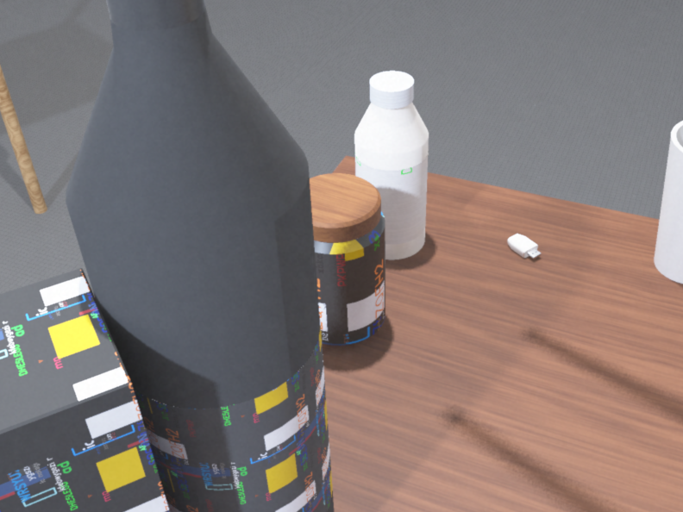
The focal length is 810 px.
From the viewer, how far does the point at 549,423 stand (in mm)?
494

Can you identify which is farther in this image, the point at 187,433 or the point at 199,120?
the point at 187,433

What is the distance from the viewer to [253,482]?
0.346 meters

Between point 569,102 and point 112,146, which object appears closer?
point 112,146

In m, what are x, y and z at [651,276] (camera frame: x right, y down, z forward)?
(0.227, 0.015, 0.595)

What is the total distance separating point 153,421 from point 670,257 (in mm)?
407

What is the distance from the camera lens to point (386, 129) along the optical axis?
0.558 meters

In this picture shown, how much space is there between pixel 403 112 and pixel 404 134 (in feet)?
0.050

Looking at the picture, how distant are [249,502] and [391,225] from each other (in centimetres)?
28.9

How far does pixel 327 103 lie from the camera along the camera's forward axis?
214.8 cm

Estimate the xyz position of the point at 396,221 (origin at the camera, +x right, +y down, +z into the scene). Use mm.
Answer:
(40, -25, 598)

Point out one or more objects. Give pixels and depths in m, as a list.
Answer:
- jar (348, 257): 0.497 m
- bottle (395, 160): 0.565 m
- plug (523, 246): 0.615 m

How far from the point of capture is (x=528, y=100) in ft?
6.962

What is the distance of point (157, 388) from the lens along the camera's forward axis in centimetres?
31.0

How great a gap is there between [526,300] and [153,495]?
13.68 inches

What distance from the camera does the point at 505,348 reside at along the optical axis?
1.786 ft

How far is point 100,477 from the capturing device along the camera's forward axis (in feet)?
0.934

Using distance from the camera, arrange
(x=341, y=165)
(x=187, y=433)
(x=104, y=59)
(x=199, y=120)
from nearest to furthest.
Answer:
1. (x=199, y=120)
2. (x=187, y=433)
3. (x=341, y=165)
4. (x=104, y=59)
